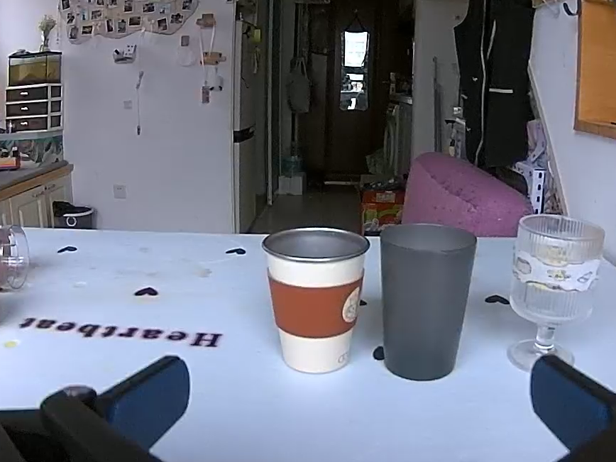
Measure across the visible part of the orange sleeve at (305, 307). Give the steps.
Physical size: about 6.6 cm
Edge pixels: (273, 307), (357, 308)
Size in the image = sqrt((357 - 273)^2 + (308 - 307)^2) = 84 px
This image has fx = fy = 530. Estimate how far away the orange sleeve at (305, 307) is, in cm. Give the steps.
Distance from the camera = focal length * physical size / size in the image = 530 * 6.6 / 84 = 41.6 cm
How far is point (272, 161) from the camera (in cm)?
430.1
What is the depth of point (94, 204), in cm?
303.6
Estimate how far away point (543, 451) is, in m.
0.320
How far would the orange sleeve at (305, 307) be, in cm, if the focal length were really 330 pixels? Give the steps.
Distance from the camera = focal length * physical size / size in the image = 330 * 6.6 / 84 = 25.9 cm
